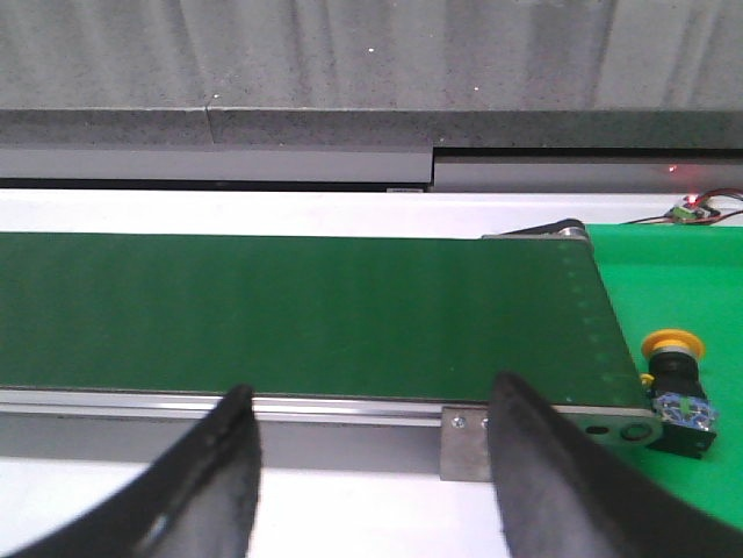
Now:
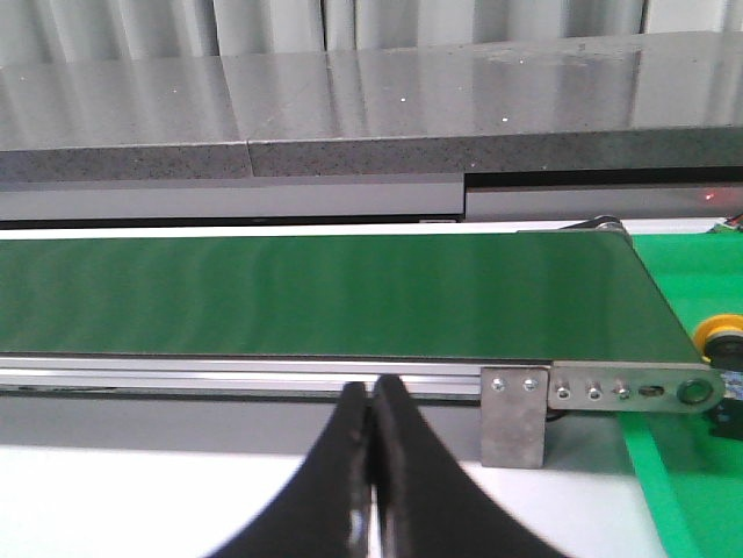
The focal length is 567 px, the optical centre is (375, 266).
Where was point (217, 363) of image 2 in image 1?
[189, 396]
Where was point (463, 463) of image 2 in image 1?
[423, 475]
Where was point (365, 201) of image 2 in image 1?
[331, 169]
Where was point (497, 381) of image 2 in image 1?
[457, 420]
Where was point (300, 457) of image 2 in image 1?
[272, 469]
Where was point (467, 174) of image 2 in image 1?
[436, 148]
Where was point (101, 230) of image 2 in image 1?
[55, 193]
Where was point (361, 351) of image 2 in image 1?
[330, 387]
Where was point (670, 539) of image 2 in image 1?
out of view
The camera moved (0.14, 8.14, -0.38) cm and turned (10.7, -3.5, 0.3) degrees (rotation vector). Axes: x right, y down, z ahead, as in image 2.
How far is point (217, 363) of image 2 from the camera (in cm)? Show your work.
Match in image 1: (189, 396)
Lens distortion: small
Without the rotation = (189, 396) rotated by (-10.7, 3.5, -0.3) degrees = (217, 511)
Parallax in y = 511 - 363 = 148 px
Pixels from centre = 511 - 266 = 245 px
Depth = (focal length * move down - pixels from centre * move ahead) / parallax = (567 * 8.14 - 245 * (-0.38)) / 148 = (4615.38 - (-93.1)) / 148 = 4708.48 / 148 = 31.8 cm
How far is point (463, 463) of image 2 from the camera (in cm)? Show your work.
Match in image 1: (423, 475)
Lens distortion: small
Without the rotation = (423, 475) rotated by (-10.7, 3.5, -0.3) degrees = (466, 608)
Parallax in y = 608 - 463 = 145 px
Pixels from centre = 608 - 266 = 342 px
Depth = (focal length * move down - pixels from centre * move ahead) / parallax = (567 * 8.14 - 342 * (-0.38)) / 145 = (4615.38 - (-129.96)) / 145 = 4745.34 / 145 = 32.7 cm
